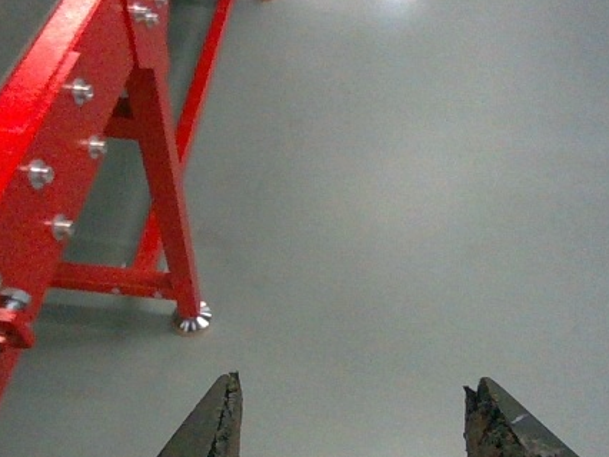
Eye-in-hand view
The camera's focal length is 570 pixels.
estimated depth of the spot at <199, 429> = 82 mm.
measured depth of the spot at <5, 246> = 339 mm.
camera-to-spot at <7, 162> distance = 349 mm.
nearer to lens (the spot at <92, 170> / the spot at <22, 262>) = The spot at <22, 262>.
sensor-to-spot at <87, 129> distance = 456 mm.
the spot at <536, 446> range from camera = 78 mm.
